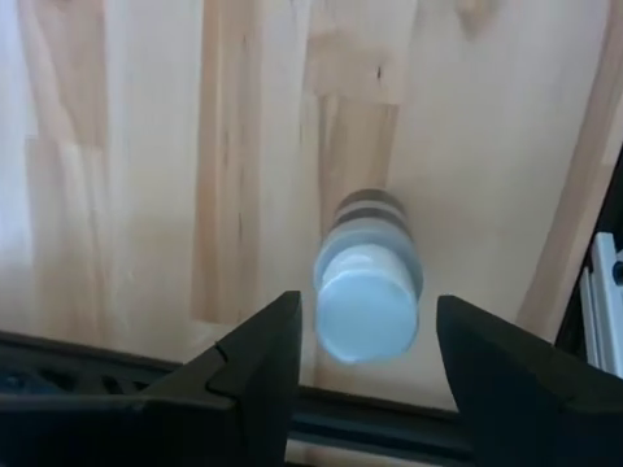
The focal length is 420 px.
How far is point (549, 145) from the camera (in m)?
0.181
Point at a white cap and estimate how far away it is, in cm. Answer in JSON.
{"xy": [367, 297], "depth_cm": 10.5}
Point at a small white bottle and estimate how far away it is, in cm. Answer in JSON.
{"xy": [367, 267], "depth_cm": 10.7}
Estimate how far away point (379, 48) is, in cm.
17.6
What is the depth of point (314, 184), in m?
0.195
